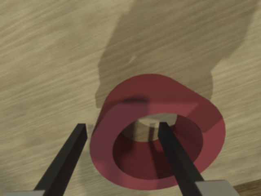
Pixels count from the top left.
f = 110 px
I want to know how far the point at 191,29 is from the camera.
It's 3.9 in away.
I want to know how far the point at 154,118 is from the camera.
It's 5.3 in away.
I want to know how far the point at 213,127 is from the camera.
It's 3.3 in away.
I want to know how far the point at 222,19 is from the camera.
It's 3.8 in away.
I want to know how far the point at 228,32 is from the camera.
It's 4.0 in away.
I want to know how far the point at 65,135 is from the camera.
It's 5.5 in away.
